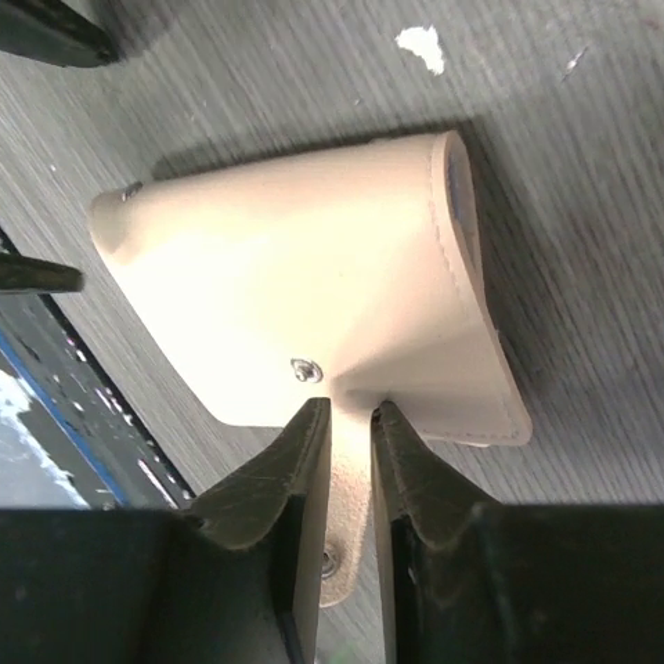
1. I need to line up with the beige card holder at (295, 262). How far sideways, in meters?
0.011 meters to the left.
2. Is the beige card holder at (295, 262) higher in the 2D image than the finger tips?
Yes.
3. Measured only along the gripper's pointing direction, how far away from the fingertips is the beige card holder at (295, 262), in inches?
0.6 inches.
